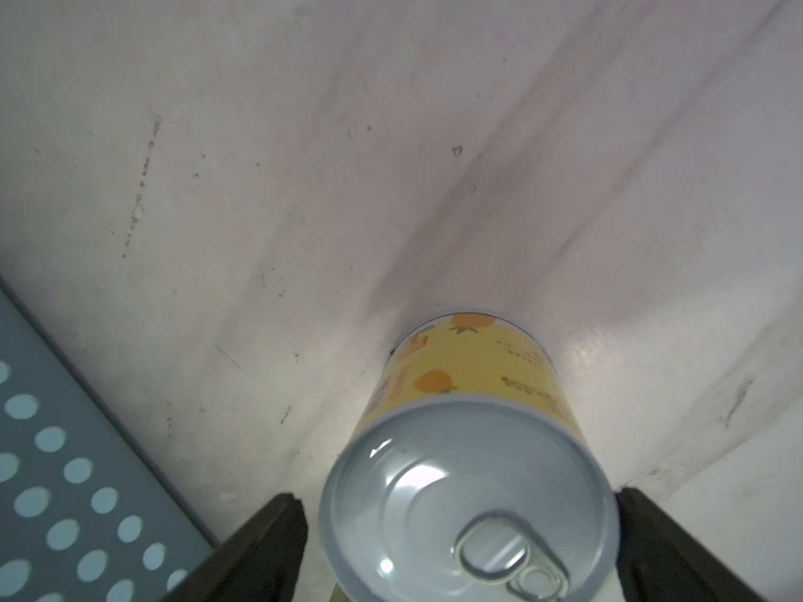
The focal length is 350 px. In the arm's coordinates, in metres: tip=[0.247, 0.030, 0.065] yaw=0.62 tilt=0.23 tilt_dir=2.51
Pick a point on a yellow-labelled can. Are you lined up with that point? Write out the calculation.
Yellow-labelled can: pixel (468, 376)
Going straight down, the gripper lands at: (455, 510)
Gap right in the picture: about 0.003 m
Gap up in the picture: about 0.035 m
Picture right, in the arm's axes = (cos(yaw), sin(yaw)) = (cos(0.62), sin(0.62)) = (0.814, 0.581)
Picture up, in the arm's axes = (-sin(yaw), cos(yaw)) = (-0.581, 0.814)
Move = gap right * picture right + gap up * picture up = 0.003 * (0.814, 0.581) + 0.035 * (-0.581, 0.814) = (-0.018, 0.030) m
Target = tip + move = (0.247, 0.030) + (-0.018, 0.030) = (0.229, 0.060) m
Length of the move = sqrt((-0.018)^2 + 0.030^2) = 0.035 m
Lined up (within 0.02 m)? 0.035 >= 0.02, so no
